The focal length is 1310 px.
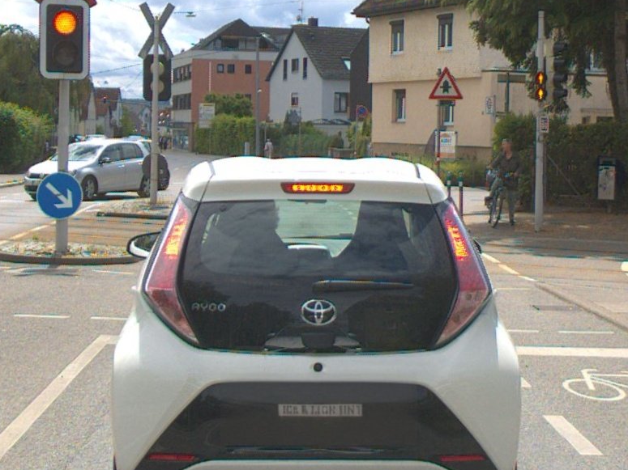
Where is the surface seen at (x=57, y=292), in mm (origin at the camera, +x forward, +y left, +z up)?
(13663, 2666, -566)

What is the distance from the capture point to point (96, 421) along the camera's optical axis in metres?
7.39

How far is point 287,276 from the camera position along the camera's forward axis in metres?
4.89

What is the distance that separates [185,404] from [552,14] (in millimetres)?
22234

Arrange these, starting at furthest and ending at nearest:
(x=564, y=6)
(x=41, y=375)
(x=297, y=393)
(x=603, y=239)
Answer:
(x=564, y=6), (x=603, y=239), (x=41, y=375), (x=297, y=393)

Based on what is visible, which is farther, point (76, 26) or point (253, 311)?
point (76, 26)

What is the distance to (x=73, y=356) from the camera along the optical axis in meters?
9.60

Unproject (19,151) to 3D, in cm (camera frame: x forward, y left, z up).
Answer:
(5568, 1254, 338)

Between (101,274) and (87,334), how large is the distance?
4885 mm

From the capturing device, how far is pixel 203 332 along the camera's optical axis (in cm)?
497

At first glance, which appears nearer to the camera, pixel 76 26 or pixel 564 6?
pixel 76 26

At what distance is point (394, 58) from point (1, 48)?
28.0 m

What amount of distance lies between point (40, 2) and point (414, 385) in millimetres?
13089

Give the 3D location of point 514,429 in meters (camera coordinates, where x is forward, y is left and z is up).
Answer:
(4.96, -0.75, -0.70)

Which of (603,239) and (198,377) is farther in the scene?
(603,239)

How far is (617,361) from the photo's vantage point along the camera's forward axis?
9.89 metres

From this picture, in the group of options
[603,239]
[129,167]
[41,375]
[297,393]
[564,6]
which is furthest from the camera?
[129,167]

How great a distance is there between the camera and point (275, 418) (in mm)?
4822

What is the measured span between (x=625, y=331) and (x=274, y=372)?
770 centimetres

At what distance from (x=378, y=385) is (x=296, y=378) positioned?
0.32 m

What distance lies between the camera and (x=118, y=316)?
12.0m

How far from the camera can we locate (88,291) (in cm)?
1392

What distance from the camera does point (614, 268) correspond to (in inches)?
754
